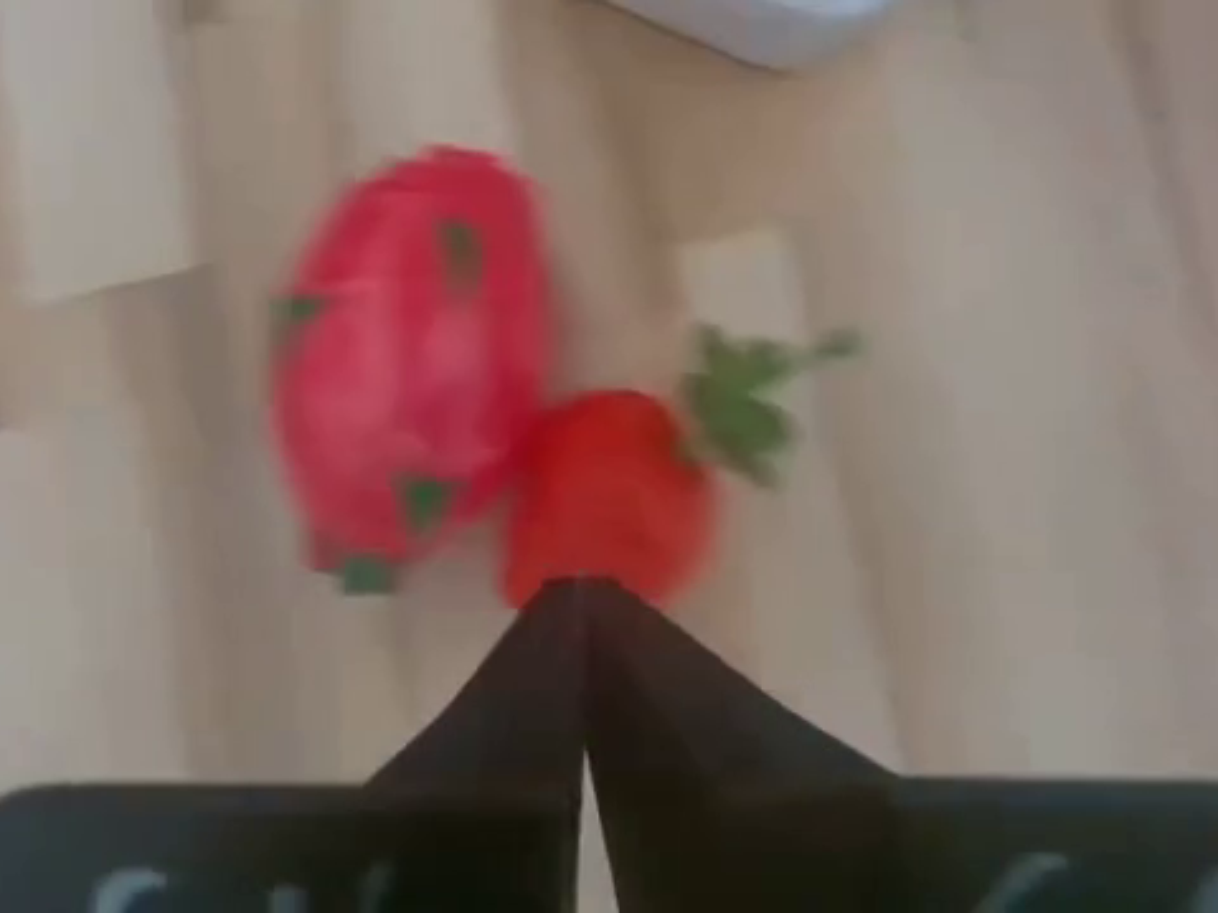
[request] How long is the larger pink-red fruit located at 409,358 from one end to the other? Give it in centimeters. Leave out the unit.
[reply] 6.4
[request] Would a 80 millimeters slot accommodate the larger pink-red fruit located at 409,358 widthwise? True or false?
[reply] true
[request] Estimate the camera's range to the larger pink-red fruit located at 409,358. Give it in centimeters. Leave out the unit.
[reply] 12.4
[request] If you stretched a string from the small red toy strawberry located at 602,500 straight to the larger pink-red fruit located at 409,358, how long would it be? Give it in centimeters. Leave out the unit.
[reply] 3.7
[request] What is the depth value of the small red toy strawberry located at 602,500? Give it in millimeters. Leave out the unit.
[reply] 131
